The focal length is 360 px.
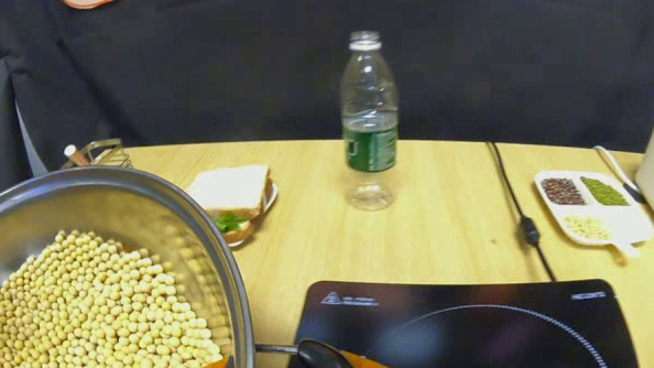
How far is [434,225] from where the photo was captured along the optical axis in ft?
1.29

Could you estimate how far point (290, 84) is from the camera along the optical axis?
64.8 cm

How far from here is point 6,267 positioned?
0.18 m

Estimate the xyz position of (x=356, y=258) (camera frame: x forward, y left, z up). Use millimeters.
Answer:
(358, -31, -83)

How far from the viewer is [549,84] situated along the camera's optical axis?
544mm

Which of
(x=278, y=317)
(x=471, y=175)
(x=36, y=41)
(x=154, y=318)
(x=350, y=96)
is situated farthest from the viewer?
(x=36, y=41)

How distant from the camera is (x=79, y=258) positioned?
0.20m

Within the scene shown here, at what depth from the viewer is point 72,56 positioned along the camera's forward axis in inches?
25.24

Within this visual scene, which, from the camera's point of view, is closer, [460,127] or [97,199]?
[97,199]

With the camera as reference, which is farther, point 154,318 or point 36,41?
point 36,41

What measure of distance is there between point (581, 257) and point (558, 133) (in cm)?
38.2

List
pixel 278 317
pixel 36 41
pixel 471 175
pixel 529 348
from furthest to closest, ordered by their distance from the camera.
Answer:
pixel 36 41 → pixel 471 175 → pixel 278 317 → pixel 529 348

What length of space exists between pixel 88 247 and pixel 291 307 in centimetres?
18.4

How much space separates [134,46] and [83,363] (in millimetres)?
701

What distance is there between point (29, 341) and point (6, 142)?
0.74m

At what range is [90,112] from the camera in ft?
2.43

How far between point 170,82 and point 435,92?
51.5 cm

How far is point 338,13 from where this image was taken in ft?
1.80

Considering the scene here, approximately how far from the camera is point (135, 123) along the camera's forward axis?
2.476 ft

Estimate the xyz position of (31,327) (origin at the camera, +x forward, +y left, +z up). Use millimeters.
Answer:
(158, 190, -100)

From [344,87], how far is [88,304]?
0.32 m

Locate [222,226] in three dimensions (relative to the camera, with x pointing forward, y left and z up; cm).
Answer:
(38.6, 11.4, -5.2)

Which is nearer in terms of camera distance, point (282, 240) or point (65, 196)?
point (65, 196)
